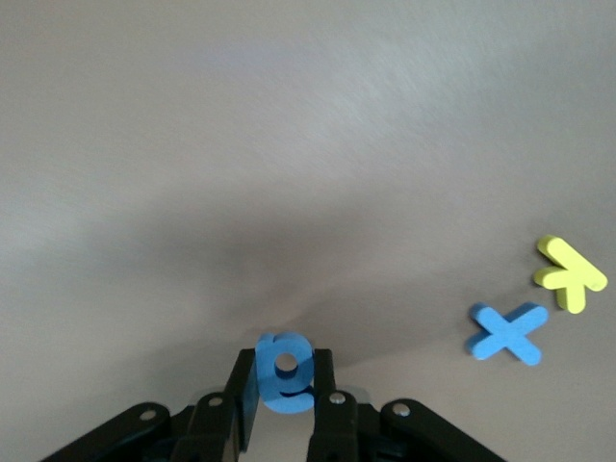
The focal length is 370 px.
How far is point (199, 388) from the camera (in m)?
0.177
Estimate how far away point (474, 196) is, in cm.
16.1
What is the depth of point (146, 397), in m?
0.178
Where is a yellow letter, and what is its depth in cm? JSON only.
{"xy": [570, 273], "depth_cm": 15.9}
